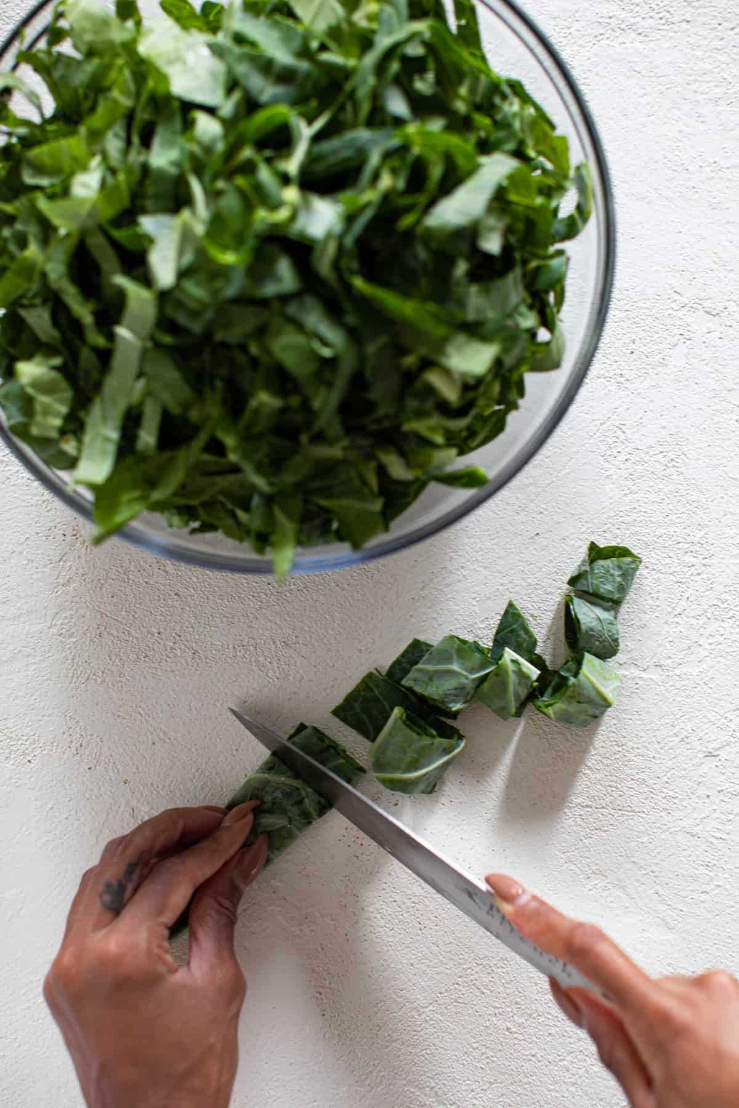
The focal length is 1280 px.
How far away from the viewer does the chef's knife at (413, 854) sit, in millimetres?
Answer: 518
